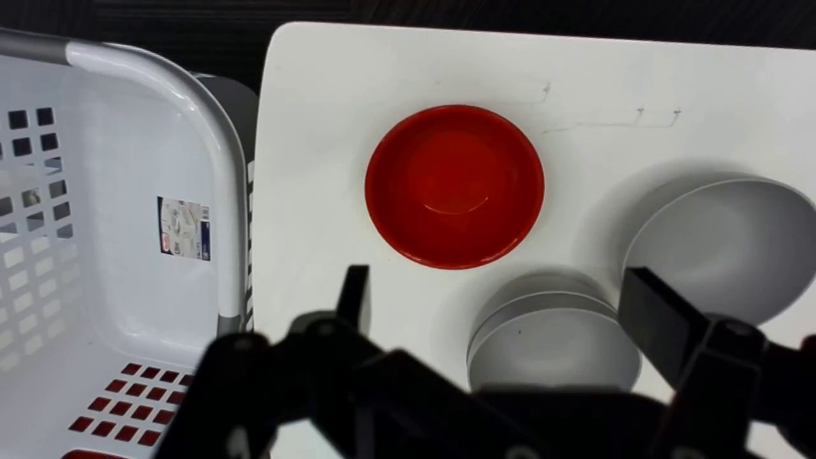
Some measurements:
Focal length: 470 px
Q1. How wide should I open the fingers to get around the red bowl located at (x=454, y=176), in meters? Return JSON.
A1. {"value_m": 0.162}

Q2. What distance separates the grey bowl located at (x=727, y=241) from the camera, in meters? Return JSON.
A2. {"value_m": 0.481}

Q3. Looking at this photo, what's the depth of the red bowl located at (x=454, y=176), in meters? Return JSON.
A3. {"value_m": 0.478}

